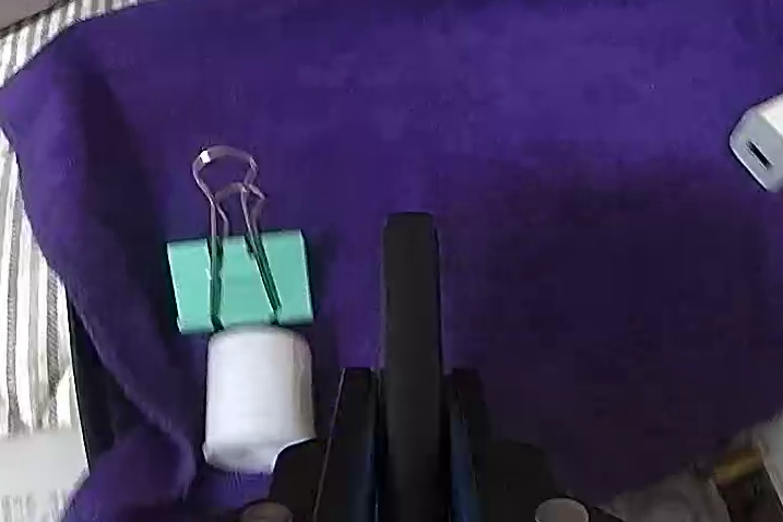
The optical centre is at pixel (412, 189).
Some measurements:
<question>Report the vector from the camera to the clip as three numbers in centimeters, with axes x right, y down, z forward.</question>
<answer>(-5.0, 1.9, 19.4)</answer>
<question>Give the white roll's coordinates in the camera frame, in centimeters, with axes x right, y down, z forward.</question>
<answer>(-3.7, 4.6, 16.0)</answer>
